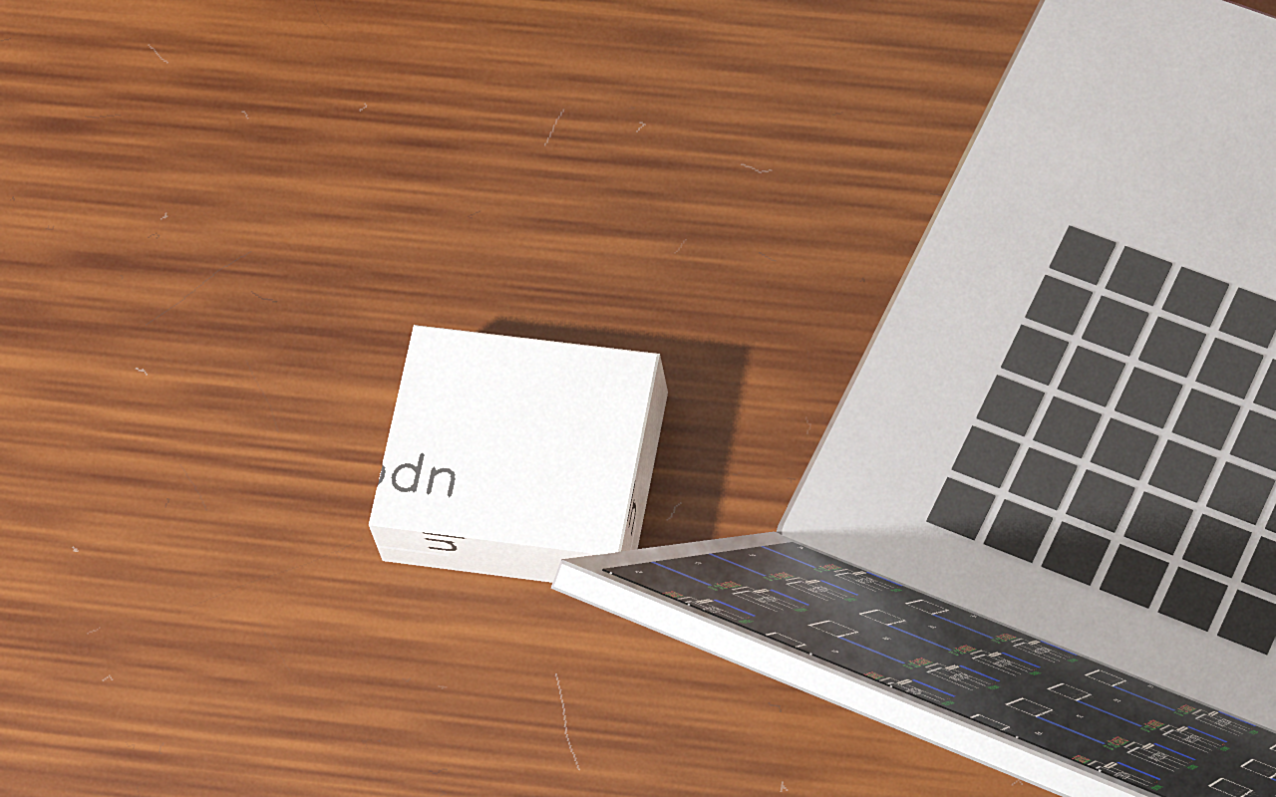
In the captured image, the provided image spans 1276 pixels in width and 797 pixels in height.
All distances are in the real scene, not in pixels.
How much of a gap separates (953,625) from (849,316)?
0.480 feet

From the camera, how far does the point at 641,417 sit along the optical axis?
4.055ft

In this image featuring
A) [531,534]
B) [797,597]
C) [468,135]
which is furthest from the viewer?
[468,135]

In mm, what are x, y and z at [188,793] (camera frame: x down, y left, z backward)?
(121, 137, -1228)

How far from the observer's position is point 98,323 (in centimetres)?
130.3

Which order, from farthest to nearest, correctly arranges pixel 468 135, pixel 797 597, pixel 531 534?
pixel 468 135, pixel 531 534, pixel 797 597

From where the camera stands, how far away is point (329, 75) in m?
1.335

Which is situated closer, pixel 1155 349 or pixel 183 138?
pixel 1155 349

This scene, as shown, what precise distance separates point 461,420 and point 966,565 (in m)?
0.162

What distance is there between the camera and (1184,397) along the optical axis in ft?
4.067

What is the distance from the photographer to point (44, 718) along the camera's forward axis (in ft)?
4.079

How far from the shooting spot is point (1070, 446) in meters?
1.235

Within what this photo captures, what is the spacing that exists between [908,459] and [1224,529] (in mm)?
99

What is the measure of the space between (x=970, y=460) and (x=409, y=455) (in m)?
0.173

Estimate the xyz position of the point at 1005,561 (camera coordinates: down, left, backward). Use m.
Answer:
(0.049, -0.112, -1.222)

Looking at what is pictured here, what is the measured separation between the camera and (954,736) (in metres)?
1.000

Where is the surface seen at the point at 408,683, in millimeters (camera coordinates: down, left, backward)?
(88, 71, -1236)

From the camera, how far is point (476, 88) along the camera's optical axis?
132.7 cm

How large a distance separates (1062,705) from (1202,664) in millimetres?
129

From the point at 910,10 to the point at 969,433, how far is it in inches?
6.39

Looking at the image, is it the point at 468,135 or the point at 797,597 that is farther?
the point at 468,135

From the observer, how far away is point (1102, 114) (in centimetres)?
128.6
